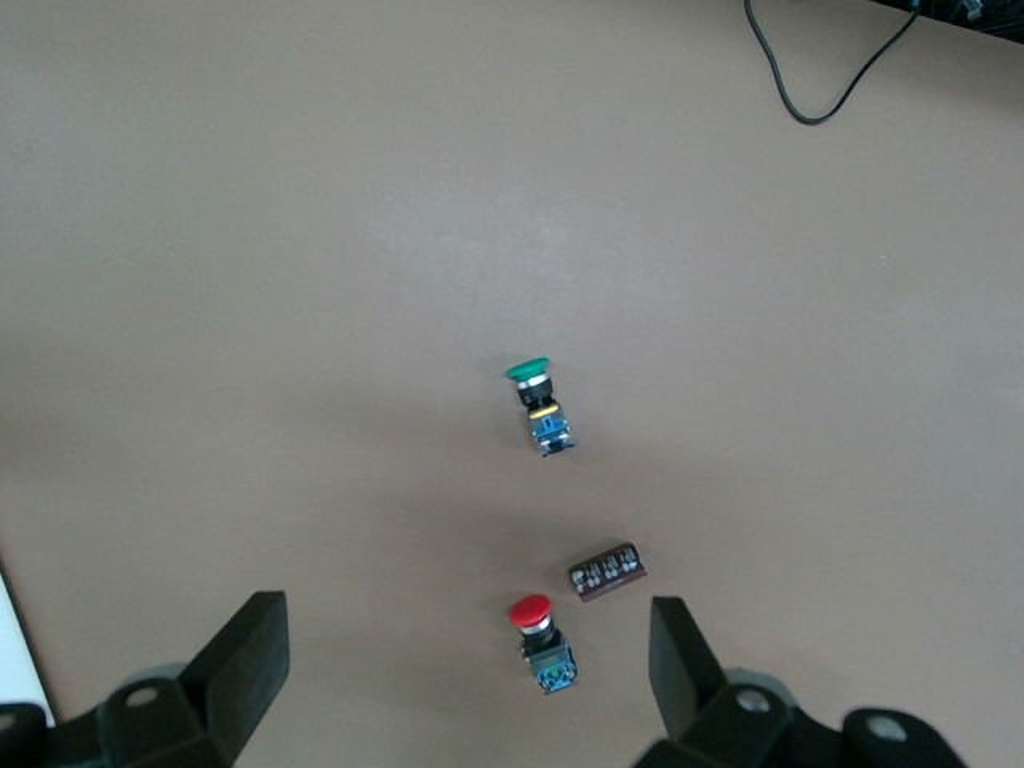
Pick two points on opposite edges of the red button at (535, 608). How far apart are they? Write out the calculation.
Actual span ≈ 3.7 cm
Edge pixels: (511, 621), (549, 602)
Span in the image = √((549 − 511)² + (621 − 602)²) = 42 px
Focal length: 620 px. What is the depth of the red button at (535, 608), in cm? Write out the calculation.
Distance from the camera = focal length × actual span / span in the image = 620 × 3.7 / 42 = 54.6 cm
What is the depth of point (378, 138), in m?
0.522
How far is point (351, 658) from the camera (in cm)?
56.5
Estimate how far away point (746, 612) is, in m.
0.562
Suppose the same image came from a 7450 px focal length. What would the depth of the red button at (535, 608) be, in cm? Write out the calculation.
Distance from the camera = focal length × actual span / span in the image = 7450 × 3.7 / 42 = 656.3 cm
